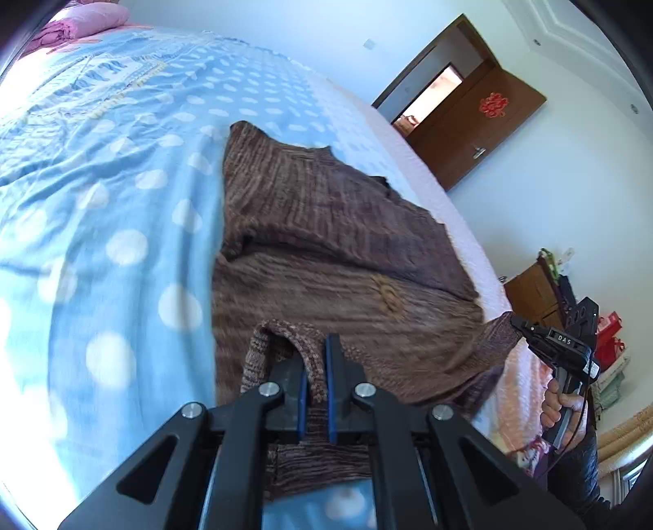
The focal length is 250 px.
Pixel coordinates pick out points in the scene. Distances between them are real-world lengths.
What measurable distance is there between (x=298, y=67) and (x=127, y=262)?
1182 mm

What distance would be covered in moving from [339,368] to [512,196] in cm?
248.9

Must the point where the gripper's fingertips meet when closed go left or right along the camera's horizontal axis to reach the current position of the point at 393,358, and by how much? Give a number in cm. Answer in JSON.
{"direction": "right", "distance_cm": 6.5}

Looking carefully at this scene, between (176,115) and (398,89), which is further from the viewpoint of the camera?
(398,89)

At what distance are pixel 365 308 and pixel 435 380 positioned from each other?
0.340 ft

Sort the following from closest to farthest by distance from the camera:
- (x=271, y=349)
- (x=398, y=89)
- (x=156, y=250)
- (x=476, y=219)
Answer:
(x=271, y=349) < (x=156, y=250) < (x=476, y=219) < (x=398, y=89)

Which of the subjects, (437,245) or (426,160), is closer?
(437,245)

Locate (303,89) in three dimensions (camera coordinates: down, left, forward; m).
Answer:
(-0.546, 0.045, 0.570)

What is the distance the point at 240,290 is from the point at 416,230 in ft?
1.030

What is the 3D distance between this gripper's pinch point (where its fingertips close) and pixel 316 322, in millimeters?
47

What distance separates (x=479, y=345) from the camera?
0.868 feet

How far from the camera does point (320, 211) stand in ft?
0.836

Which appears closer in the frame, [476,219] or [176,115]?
[176,115]

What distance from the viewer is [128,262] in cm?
12.3

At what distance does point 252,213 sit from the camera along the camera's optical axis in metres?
0.200

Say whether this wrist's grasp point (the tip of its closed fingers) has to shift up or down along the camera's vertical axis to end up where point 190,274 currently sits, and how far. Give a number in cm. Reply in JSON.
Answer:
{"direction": "up", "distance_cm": 3.6}

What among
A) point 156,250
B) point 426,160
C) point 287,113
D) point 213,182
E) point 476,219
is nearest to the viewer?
point 156,250

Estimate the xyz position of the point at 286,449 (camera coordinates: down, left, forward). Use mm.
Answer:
(92, 18, 110)

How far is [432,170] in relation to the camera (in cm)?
236.0

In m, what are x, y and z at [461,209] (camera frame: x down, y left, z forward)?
(-0.682, -1.427, 2.153)

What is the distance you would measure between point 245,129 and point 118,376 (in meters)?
0.272

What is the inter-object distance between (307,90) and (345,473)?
0.816 meters

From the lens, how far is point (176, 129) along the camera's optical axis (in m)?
0.214

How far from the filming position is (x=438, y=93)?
10.311ft

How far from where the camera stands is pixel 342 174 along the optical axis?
1.085ft

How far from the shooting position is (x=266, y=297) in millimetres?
167

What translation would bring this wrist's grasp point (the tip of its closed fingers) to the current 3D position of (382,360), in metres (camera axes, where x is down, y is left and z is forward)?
(0.034, -0.052, 0.064)
